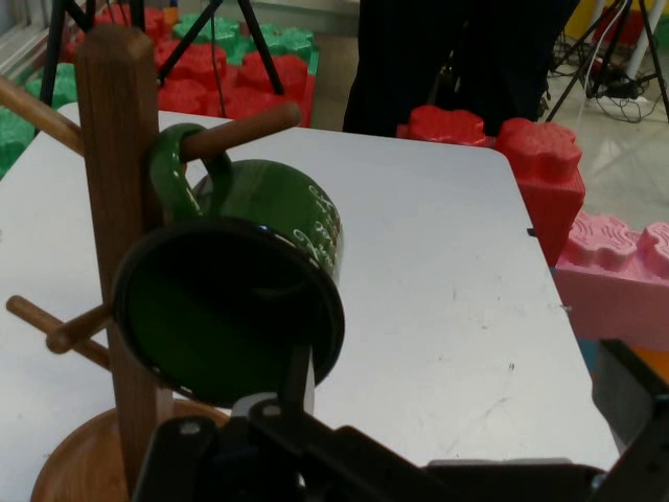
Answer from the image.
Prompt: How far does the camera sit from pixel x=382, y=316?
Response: Approximately 59.0 cm.

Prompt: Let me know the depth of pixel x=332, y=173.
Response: Approximately 78.6 cm.

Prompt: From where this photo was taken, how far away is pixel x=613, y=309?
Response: Approximately 113.5 cm.

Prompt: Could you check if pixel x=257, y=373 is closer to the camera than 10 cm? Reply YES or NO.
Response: NO.

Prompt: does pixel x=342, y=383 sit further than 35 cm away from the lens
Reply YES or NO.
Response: YES.

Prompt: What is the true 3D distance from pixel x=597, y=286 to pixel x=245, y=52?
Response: Approximately 79.9 cm.

